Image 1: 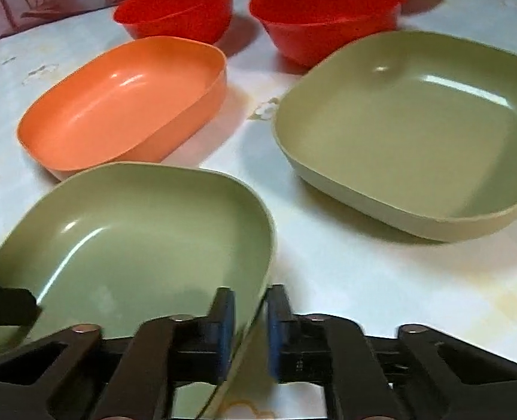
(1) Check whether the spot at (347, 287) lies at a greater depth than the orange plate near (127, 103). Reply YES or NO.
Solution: NO
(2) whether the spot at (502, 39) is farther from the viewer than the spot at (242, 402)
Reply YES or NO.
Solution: YES
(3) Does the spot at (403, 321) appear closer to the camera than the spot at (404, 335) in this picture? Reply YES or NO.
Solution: NO
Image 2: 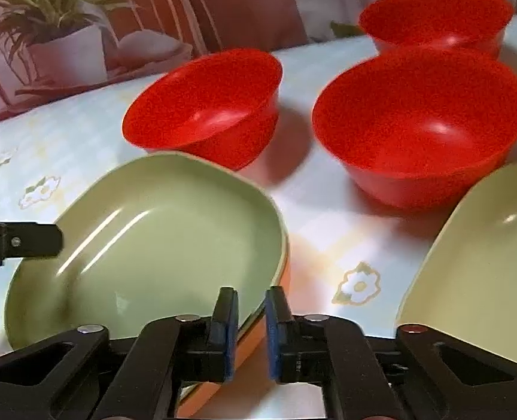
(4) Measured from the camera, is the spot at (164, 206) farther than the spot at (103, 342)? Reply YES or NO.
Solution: YES
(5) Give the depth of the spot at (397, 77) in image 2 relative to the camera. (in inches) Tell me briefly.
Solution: Close to 10.3 in.
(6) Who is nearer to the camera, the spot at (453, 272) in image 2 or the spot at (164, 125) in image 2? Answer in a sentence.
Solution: That's the spot at (453, 272) in image 2.
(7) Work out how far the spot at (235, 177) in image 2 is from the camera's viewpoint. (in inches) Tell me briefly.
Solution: Somewhere near 9.1 in.
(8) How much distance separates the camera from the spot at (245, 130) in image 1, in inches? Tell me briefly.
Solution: Depth: 11.2 in.
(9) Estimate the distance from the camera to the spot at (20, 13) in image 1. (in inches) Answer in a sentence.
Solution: The depth is 27.7 in.
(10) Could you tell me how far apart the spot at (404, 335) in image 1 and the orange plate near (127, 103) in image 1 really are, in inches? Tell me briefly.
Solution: About 12.0 in.
